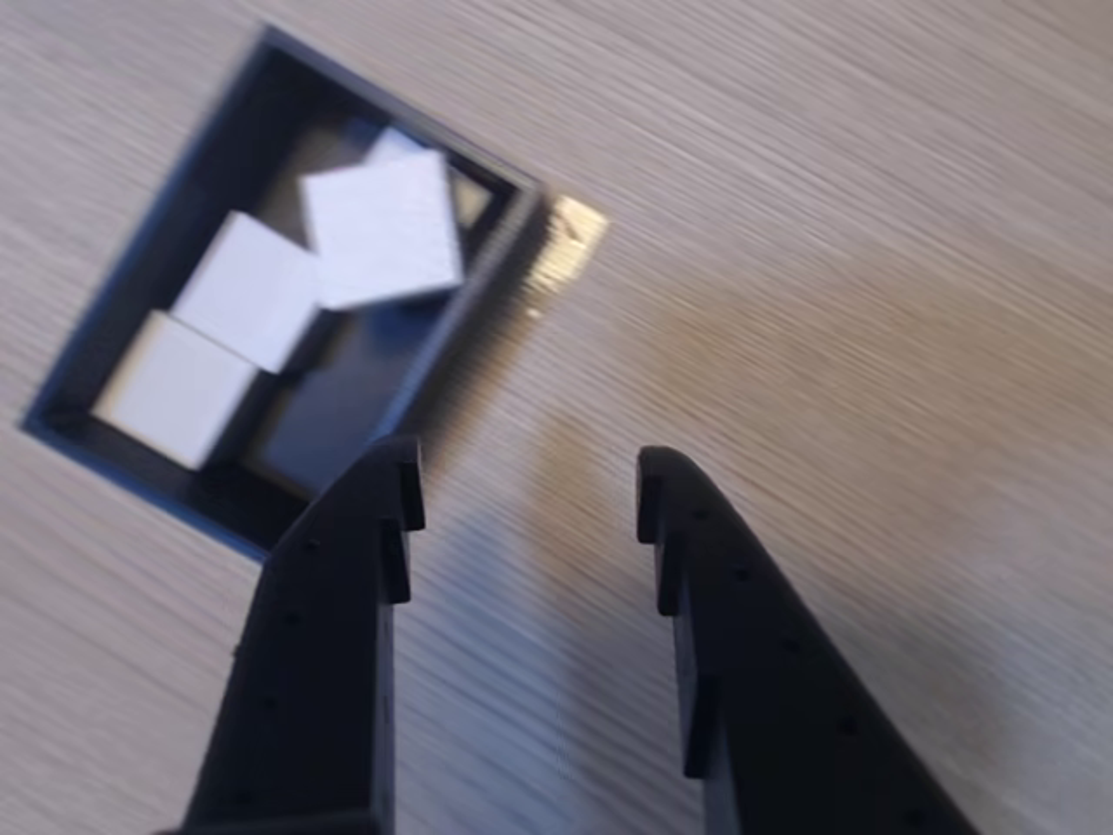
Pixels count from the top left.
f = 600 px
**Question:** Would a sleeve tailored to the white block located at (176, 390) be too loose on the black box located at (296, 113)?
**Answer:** no

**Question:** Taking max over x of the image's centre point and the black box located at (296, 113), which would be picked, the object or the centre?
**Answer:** the centre

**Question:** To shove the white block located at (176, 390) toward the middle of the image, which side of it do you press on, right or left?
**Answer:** left

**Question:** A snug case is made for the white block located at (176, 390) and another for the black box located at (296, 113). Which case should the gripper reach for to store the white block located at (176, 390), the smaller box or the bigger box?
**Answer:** the smaller box

